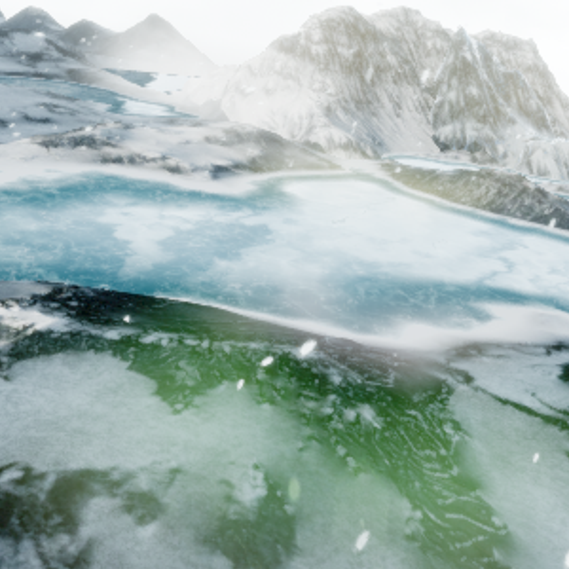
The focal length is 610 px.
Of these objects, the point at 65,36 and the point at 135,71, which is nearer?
the point at 135,71

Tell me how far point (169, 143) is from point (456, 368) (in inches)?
463

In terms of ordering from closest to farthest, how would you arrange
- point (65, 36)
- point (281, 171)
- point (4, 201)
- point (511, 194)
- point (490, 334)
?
1. point (490, 334)
2. point (4, 201)
3. point (511, 194)
4. point (281, 171)
5. point (65, 36)

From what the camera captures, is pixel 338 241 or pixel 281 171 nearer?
pixel 338 241

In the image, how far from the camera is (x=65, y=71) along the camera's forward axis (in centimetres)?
3116

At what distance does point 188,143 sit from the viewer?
1647 centimetres

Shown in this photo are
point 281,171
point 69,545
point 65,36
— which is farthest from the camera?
point 65,36

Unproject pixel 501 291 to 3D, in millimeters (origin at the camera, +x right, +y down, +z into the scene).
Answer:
(3713, 100, 9927)

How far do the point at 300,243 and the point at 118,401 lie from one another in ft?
24.2

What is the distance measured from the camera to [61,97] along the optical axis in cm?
2268

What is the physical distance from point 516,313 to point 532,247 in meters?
5.06

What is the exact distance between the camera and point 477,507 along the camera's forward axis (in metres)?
4.26

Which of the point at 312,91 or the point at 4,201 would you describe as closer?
the point at 4,201

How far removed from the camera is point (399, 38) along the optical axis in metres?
28.0

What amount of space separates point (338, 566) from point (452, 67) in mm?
26659

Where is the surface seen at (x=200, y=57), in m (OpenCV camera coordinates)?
(-6.87, -19.26, 51.67)

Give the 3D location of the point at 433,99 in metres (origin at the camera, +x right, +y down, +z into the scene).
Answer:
(6.75, -8.39, 26.22)

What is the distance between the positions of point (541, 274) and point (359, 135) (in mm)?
11429

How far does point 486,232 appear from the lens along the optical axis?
13.7 metres

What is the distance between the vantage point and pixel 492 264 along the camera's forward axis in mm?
11585

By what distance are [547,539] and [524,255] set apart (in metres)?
9.14

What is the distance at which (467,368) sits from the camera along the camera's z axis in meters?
6.46

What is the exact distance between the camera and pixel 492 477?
4817 millimetres
